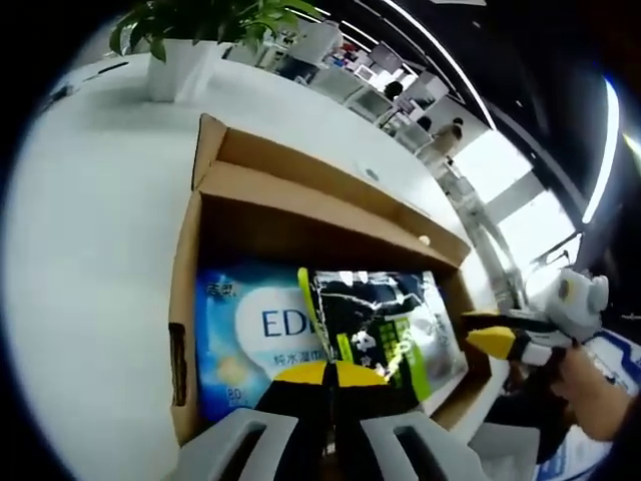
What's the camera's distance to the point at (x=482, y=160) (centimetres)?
350.0 centimetres
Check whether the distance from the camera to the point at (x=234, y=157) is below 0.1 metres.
no
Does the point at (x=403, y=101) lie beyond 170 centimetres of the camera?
yes
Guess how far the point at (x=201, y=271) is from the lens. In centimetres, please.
12.1 centimetres
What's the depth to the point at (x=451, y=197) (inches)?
151.5 inches
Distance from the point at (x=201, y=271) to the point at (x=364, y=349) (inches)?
4.7 inches
